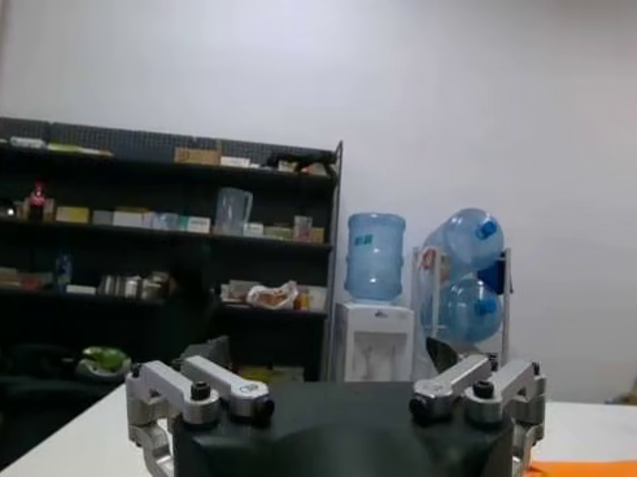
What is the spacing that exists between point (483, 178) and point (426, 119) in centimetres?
44.5

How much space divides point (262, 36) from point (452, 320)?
1.720 metres

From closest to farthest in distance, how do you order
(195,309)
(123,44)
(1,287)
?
(195,309) → (1,287) → (123,44)

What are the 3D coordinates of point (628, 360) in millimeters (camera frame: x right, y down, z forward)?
(1716, 678, 2375)

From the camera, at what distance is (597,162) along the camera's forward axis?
2.434 metres

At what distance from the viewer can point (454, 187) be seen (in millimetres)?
2323

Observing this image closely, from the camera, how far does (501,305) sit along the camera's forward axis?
6.293 feet

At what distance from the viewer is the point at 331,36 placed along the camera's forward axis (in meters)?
2.298

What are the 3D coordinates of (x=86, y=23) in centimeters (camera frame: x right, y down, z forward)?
(-119.9, -110.5, 215.5)

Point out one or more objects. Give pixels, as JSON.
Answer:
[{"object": "shirt", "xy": [622, 469]}]

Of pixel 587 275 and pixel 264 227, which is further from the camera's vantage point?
pixel 587 275

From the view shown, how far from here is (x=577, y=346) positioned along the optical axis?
234.5 cm

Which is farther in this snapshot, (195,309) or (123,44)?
(123,44)

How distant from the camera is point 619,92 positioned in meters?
2.478

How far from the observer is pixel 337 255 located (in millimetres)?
2179

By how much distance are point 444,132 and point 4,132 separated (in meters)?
2.262

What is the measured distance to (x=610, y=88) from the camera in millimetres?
2473

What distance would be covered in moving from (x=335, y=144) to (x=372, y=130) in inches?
8.67
